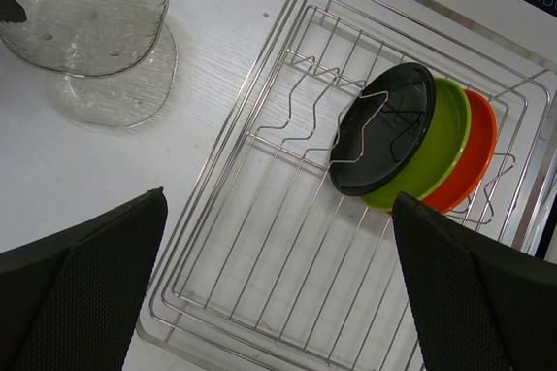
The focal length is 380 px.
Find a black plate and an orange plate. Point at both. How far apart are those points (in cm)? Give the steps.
Black plate: at (396, 131), depth ≈ 37.3 cm
Orange plate: at (470, 170), depth ≈ 33.3 cm
Difference across the image ≈ 6.6 cm
Depth difference = 37.3 - 33.3 = 4.0 cm
Distance = sqrt(difference across the image^2 + depth difference^2) = sqrt(6.6^2 + 4.0^2) = 7.7 cm
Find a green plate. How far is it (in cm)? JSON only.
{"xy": [428, 168], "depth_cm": 34.6}
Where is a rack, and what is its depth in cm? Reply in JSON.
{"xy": [278, 277], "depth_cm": 44.3}
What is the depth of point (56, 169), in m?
0.43
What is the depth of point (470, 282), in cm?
8.5
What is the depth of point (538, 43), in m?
0.50
